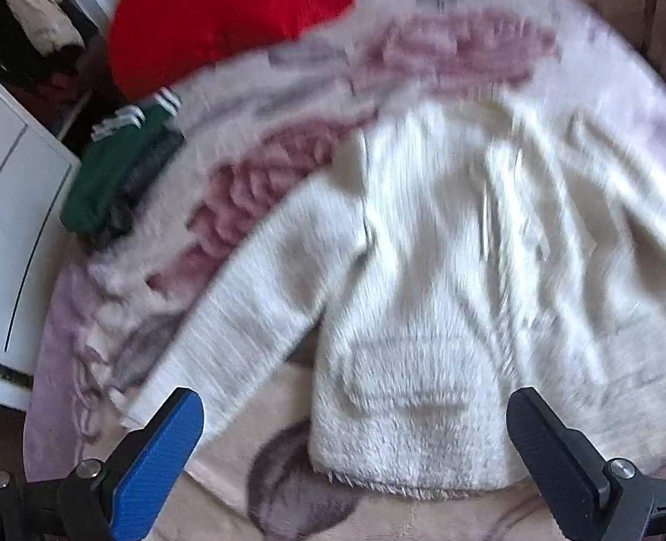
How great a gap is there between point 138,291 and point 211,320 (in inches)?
8.79

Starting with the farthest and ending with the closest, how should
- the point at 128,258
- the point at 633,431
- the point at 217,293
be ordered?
1. the point at 128,258
2. the point at 217,293
3. the point at 633,431

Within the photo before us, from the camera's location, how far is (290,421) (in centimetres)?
39.0

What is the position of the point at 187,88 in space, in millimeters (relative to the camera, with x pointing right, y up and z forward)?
(-417, 516, 897)

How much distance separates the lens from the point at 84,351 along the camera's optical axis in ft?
1.867

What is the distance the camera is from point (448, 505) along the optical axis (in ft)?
0.978

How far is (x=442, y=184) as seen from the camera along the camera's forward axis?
1.521ft

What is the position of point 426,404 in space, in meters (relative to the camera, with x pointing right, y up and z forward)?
(0.091, -0.132, 0.338)

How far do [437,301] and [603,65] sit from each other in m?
0.655

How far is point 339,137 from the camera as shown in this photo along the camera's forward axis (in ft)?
1.934

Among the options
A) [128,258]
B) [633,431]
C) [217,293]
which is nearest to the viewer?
[633,431]

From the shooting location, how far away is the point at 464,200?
437mm

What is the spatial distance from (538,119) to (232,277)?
520mm

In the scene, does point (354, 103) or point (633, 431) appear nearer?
point (633, 431)

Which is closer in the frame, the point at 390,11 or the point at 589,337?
the point at 589,337

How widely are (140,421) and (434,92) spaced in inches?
27.15

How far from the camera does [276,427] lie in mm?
392

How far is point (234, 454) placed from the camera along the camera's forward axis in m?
0.387

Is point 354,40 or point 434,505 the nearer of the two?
point 434,505

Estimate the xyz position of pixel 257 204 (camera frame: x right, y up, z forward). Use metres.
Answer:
(-0.119, 0.103, 0.565)

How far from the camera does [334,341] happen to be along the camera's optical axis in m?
0.392

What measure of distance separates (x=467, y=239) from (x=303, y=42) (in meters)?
0.728

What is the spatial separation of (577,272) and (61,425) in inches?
35.48
